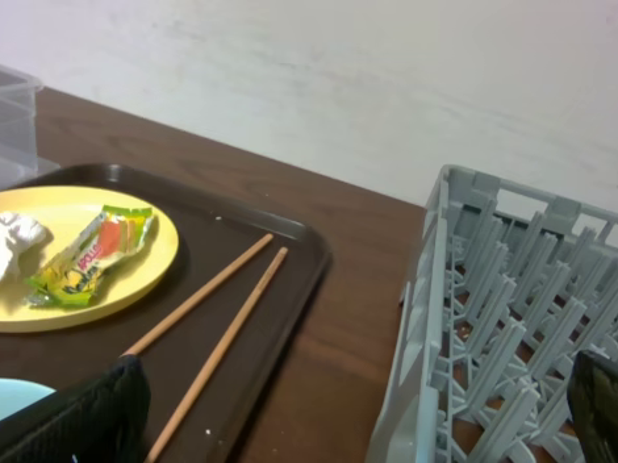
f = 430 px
On the screen, to get to the light blue bowl seen at [9, 393], which vertical direction does the green-and-orange snack wrapper need to take?
Answer:
down
would the gripper's fingertips end up short of the light blue bowl seen at [9, 393] after going 10 centimeters forward? True or false?
Answer:
false
Quick one: is the gripper right or left of the light blue bowl seen at [9, 393] in the frame?
Answer:
right
Horizontally speaking, does the green-and-orange snack wrapper need to move left or right to be in the middle of the image?
Answer:
right
When the light blue bowl seen at [9, 393] is moved over to the green-and-orange snack wrapper, does it end up farther from the camera or closer to it?
Answer:
farther
